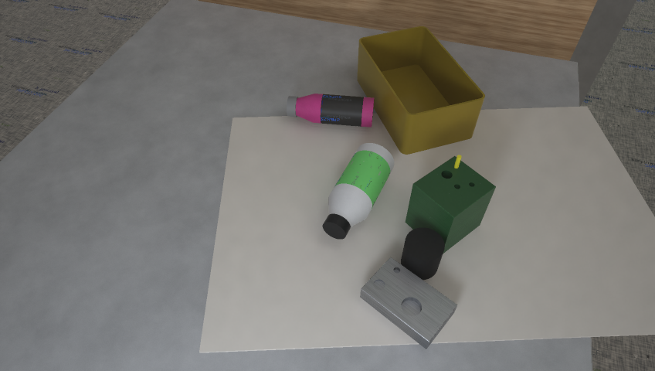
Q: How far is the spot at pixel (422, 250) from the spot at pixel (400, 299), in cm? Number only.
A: 6
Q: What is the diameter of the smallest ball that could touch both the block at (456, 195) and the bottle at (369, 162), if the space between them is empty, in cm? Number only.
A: 4
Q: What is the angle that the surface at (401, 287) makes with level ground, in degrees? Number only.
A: 0
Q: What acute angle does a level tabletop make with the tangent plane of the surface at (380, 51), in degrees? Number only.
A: 90
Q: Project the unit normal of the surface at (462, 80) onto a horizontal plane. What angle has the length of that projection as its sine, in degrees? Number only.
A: 90
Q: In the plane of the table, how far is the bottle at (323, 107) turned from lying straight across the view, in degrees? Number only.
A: 7
